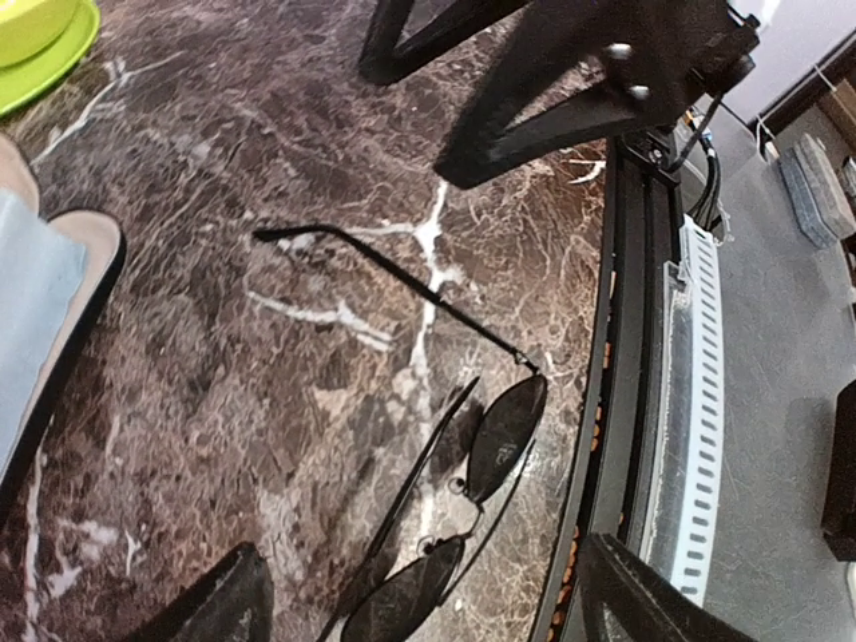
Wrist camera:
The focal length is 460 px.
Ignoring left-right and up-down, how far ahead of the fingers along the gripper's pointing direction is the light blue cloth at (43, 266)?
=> About 3.5in.
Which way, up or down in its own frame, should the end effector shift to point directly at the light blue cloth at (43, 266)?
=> Up.
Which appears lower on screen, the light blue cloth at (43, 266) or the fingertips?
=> The fingertips.
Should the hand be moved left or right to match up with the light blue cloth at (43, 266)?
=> Left.
